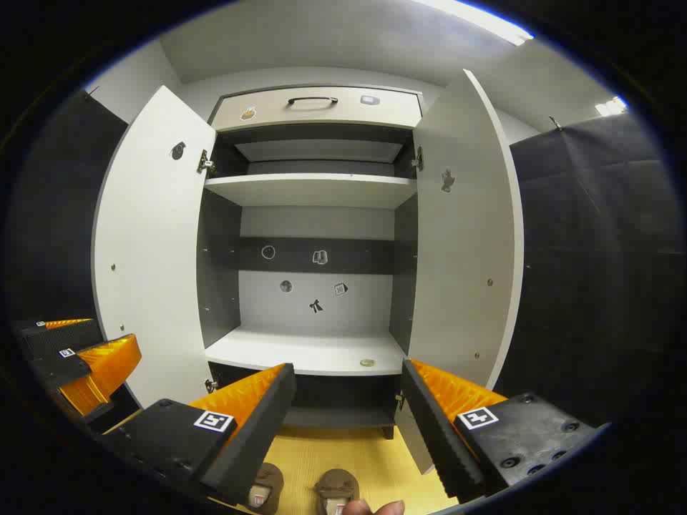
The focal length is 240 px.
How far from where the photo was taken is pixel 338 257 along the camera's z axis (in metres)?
0.722

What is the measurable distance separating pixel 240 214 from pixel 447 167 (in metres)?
0.624

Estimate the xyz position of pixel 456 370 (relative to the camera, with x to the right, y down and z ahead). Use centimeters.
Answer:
(15.5, 17.4, 25.2)

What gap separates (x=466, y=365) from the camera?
23.2 cm

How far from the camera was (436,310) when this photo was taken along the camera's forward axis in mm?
347

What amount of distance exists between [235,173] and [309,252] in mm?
364

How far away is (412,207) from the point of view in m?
0.523

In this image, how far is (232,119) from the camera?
396 mm

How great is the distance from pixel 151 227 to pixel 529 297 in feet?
4.218

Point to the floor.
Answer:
(350,450)

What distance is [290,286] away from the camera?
0.715 metres

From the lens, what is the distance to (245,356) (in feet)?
1.470

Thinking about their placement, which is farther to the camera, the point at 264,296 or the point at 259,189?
the point at 264,296

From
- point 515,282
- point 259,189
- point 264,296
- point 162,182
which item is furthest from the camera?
point 264,296

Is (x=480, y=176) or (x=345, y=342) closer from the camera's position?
(x=480, y=176)

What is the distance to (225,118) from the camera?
393mm

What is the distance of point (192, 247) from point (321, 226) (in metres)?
0.409

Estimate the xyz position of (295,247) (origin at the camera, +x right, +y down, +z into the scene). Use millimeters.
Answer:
(-150, -38, 715)
